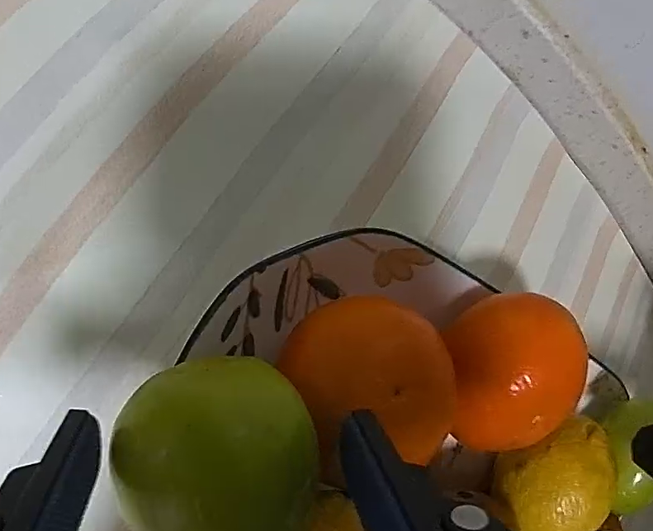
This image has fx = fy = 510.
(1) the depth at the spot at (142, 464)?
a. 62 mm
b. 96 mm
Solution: b
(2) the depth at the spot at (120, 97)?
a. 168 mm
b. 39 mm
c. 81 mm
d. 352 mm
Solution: a
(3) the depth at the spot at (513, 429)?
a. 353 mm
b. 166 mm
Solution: b
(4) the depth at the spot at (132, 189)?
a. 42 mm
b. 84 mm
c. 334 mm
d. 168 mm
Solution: d
